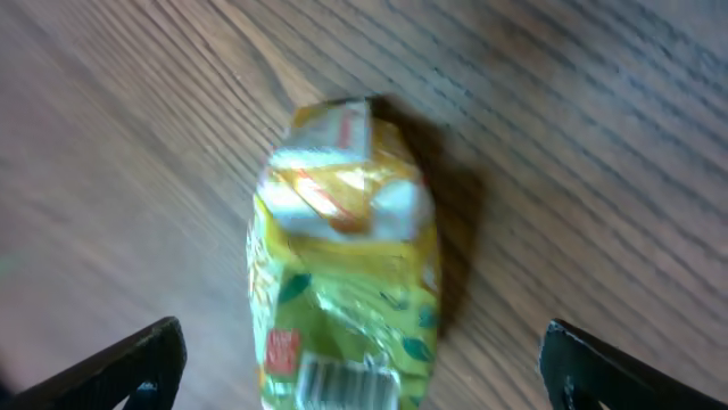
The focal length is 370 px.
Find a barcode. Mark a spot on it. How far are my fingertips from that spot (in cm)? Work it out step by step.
Where the fingertips would meet: at (359, 339), depth ≈ 9.5 cm
Barcode: at (342, 383), depth ≈ 11.8 cm
Ahead = object depth - fingertip depth = 11.8 - 9.5 = 2.3 cm
Right of the fingertips ≈ -0.5 cm
Down from the fingertips ≈ 2.3 cm
Distance = sqrt(ahead^2 + right^2 + down^2) = sqrt(2.3^2 + (-0.5)^2 + 2.3^2) = 3.3 cm
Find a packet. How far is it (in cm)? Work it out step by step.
Position in the image: (342, 262)
Edge pixels: (247, 254), (438, 254)
Size in the image = 438 - 247 = 191 px
True size ≈ 6.2 cm
Distance = focal length * true size / size in the image = 370 * 6.2 / 191 = 12.0 cm
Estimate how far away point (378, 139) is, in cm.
11.0
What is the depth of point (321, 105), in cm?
14.1
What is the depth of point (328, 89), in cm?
14.2
